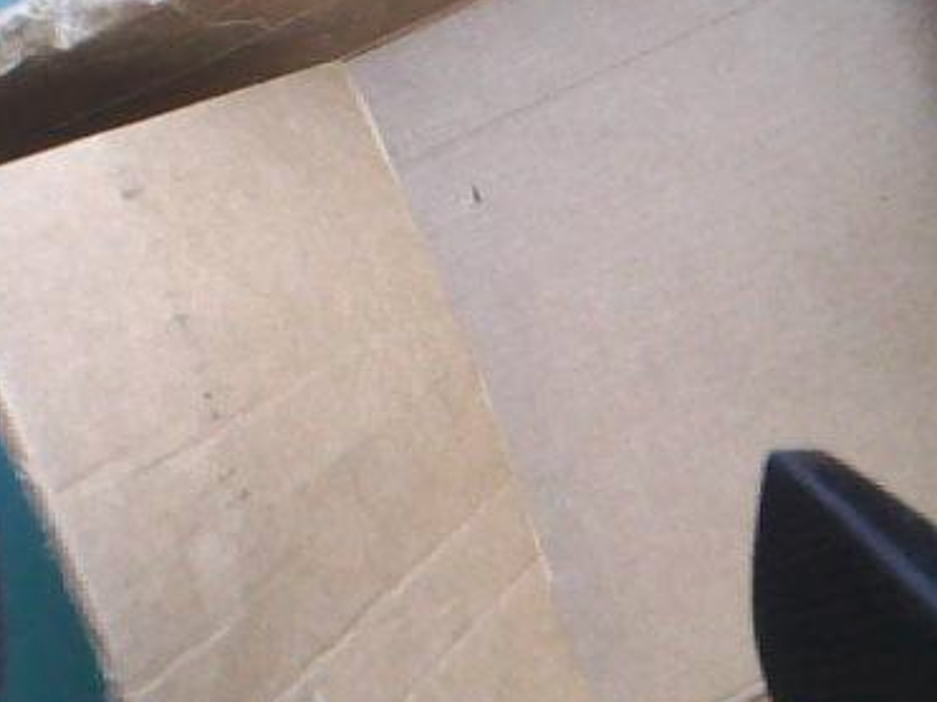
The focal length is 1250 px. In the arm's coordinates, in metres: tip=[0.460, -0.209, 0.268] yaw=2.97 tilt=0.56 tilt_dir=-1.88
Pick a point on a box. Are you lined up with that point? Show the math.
Box: at (655, 127)
Spot straight below the gripper: (309, 503)
Offset right in the image ~ 0.090 m
Offset up in the image ~ 0.091 m
Image right, in the arm's axes = (cos(yaw), sin(yaw)) = (cos(2.97), sin(2.97)) = (-0.985, 0.171)
Image up, in the arm's axes = (-sin(yaw), cos(yaw)) = (-0.171, -0.985)
Move = offset right * image right + offset up * image up = 0.090 * (-0.985, 0.171) + 0.091 * (-0.171, -0.985) = (-0.104, -0.074) m
New position = tip + move = (0.460, -0.209) + (-0.104, -0.074) = (0.356, -0.283) m
Distance to move = sqrt((-0.104)**2 + (-0.074)**2) = 0.128 m
Lined up (within 0.02 m)? 0.128 >= 0.02, so no
